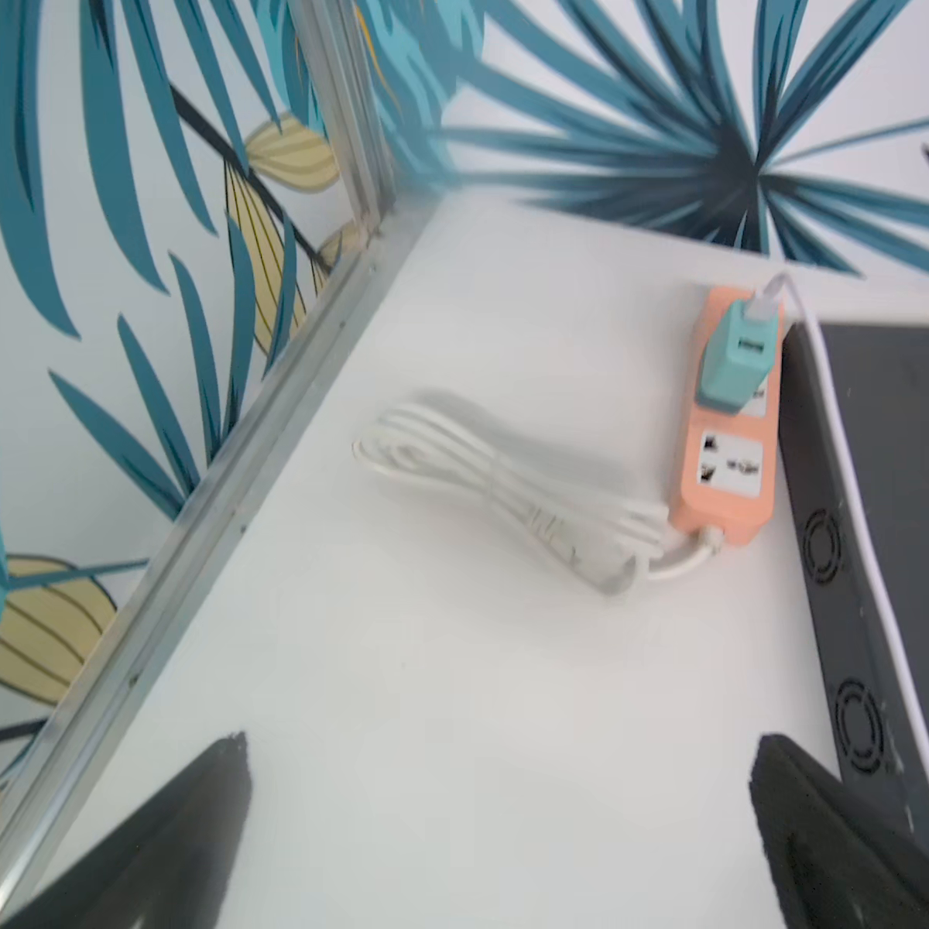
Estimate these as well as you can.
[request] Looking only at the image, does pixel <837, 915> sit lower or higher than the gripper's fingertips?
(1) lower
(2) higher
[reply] (1)
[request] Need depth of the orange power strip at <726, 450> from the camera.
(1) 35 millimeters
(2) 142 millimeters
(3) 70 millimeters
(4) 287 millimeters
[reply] (4)
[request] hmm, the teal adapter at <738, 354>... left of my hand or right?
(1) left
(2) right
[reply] (2)
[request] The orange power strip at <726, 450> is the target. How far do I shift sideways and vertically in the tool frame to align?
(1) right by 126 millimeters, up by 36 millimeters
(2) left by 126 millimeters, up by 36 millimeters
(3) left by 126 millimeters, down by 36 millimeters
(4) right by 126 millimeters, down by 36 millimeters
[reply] (4)
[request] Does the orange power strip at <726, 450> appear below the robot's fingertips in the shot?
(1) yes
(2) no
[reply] (2)
